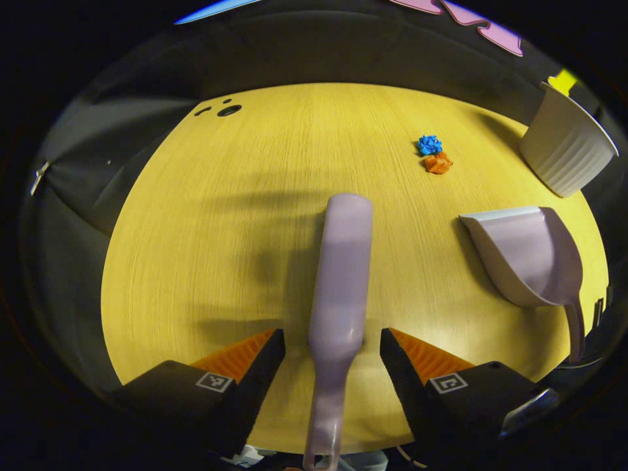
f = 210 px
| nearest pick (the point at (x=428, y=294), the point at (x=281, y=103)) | The point at (x=428, y=294) |
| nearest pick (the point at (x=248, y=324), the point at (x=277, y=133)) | The point at (x=248, y=324) |
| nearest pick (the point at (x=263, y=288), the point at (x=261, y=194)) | The point at (x=263, y=288) |
